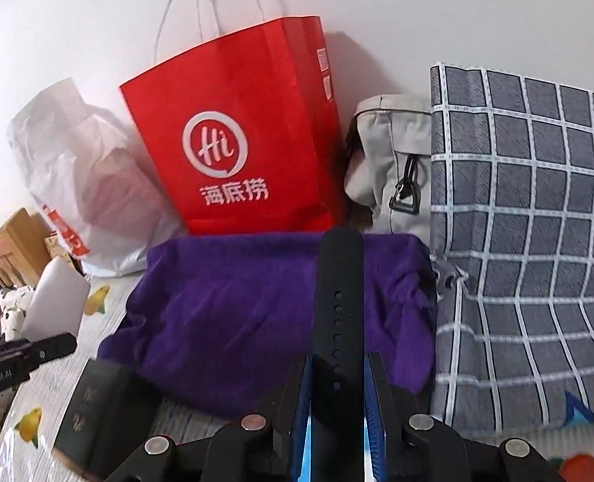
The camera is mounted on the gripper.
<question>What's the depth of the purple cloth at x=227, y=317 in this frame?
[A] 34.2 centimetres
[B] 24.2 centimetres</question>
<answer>A</answer>
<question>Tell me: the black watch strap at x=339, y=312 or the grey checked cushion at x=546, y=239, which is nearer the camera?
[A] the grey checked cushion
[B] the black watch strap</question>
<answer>B</answer>
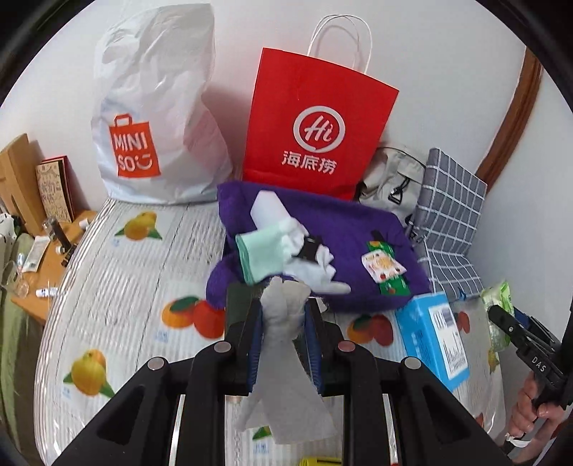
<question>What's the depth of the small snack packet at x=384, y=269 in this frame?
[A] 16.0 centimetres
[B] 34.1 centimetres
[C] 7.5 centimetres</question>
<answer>B</answer>
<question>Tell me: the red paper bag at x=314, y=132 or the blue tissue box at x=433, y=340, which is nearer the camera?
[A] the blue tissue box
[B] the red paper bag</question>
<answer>A</answer>
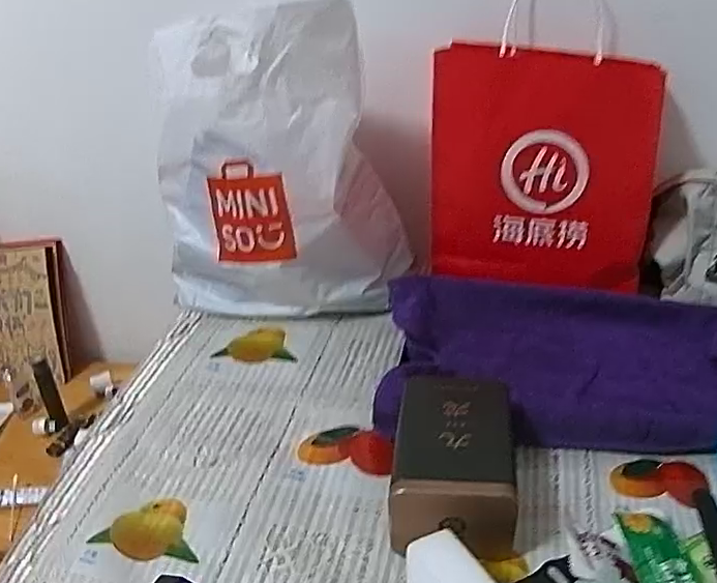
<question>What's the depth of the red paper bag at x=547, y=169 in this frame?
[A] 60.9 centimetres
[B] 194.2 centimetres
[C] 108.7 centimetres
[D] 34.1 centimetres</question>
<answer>A</answer>
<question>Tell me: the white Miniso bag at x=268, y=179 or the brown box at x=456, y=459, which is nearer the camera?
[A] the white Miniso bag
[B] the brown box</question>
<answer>B</answer>
